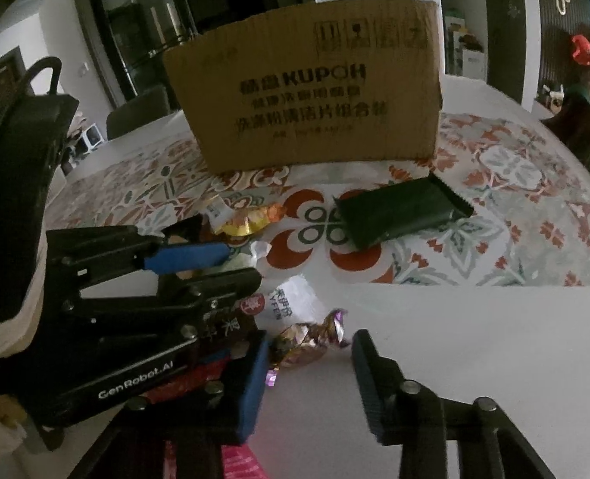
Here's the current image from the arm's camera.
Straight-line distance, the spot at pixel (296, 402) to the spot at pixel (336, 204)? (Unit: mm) 134
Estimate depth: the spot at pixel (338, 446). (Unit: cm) 9
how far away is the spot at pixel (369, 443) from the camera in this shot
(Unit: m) 0.09
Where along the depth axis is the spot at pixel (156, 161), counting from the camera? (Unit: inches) 15
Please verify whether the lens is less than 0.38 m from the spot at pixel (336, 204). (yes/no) yes
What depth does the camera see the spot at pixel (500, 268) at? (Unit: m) 0.13
